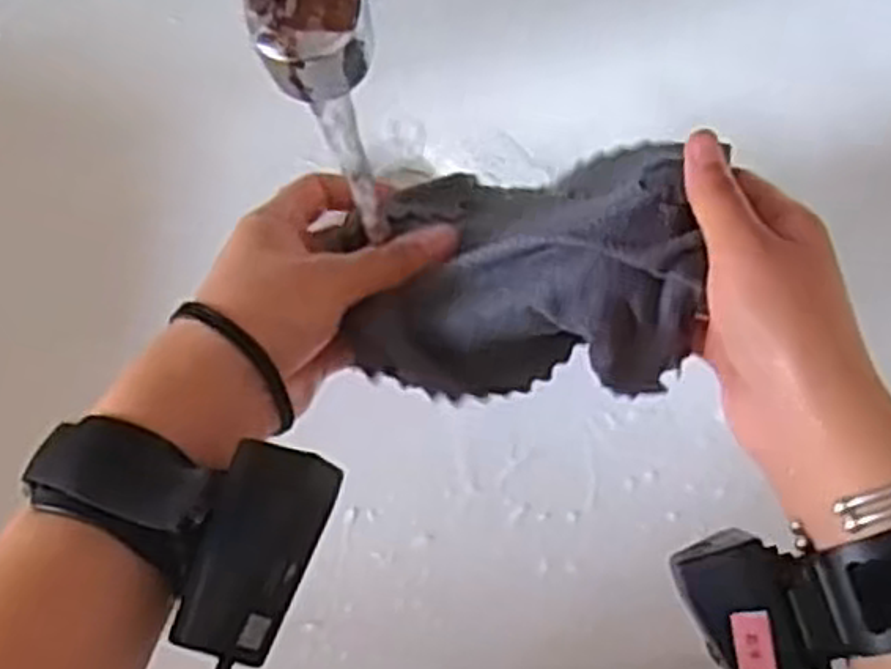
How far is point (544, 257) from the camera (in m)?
0.387
